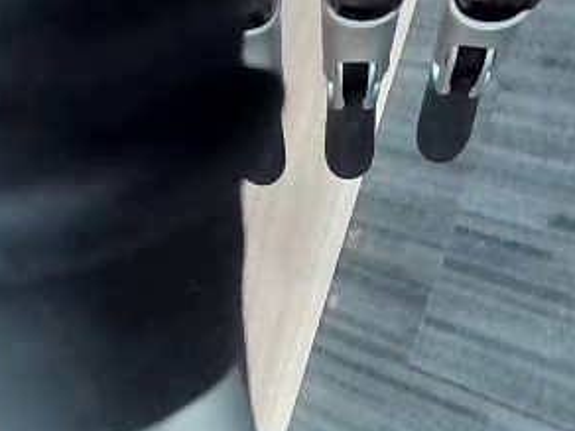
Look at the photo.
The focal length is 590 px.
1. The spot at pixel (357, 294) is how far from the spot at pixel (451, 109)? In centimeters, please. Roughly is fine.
52 cm
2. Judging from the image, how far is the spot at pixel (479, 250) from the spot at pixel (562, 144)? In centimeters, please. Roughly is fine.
12 cm
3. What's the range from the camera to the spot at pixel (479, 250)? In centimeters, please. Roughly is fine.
62 cm
